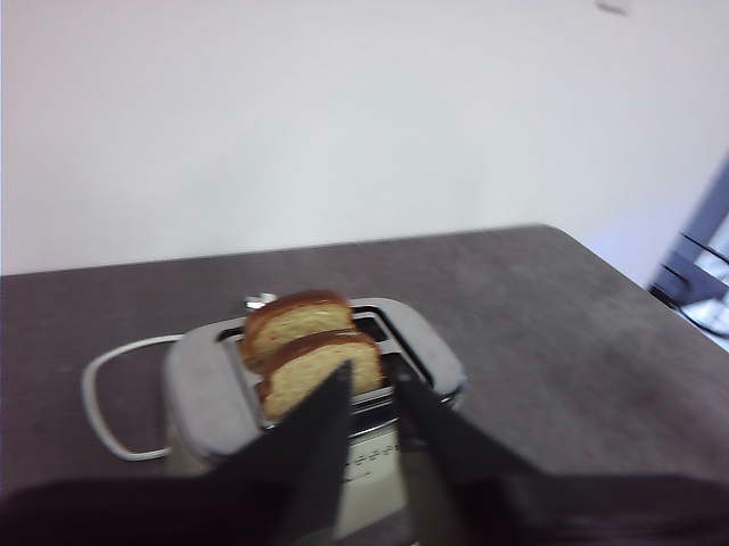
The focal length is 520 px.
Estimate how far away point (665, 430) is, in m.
0.73
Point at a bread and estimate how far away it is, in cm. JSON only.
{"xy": [304, 361], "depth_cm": 36.7}
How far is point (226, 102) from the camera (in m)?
0.71
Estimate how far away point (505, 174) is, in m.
1.06
